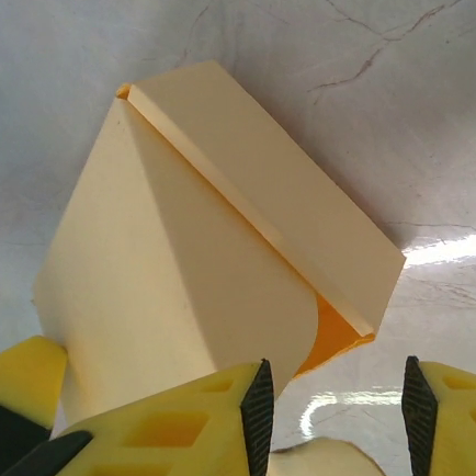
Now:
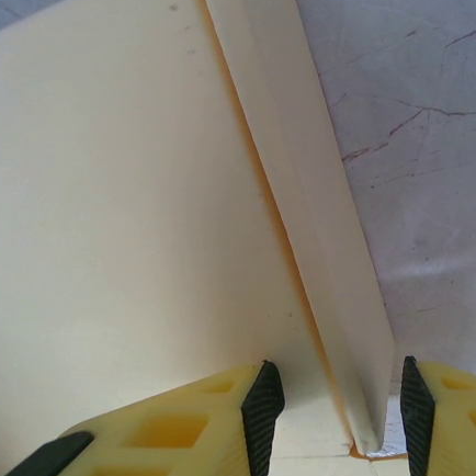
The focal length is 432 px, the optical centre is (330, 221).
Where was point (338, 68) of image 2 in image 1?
out of view
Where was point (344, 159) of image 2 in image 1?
[423, 18]
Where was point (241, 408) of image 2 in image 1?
on the gripper
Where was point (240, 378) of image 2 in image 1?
on the gripper
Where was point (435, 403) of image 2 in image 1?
on the gripper
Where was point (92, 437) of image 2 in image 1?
on the gripper
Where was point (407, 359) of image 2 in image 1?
on the gripper
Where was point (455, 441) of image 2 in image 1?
on the gripper
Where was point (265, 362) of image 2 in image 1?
on the gripper
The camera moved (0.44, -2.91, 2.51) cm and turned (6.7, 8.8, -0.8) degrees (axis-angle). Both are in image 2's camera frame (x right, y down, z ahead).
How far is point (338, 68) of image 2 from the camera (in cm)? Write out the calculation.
In image 1: out of view, so can't triangulate
Depth by eye ≈ 10.6 cm
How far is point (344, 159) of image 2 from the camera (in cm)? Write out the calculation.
In image 1: (423, 18)
Lens distortion: small
Corrected for the turn = (423, 18) rotated by (-6.7, -8.8, 0.8) degrees = (355, 81)
Parallax in y = 81 - 159 = -78 px
Pixels from centre = 81 - 221 = -140 px
Depth = (focal length * move down - pixels from centre * move ahead) / parallax = (432 * (-2.91) - (-140) * 2.51) / (-78) = (-1257.12 - (-351.4)) / (-78) = -905.72 / (-78) = 11.6 cm
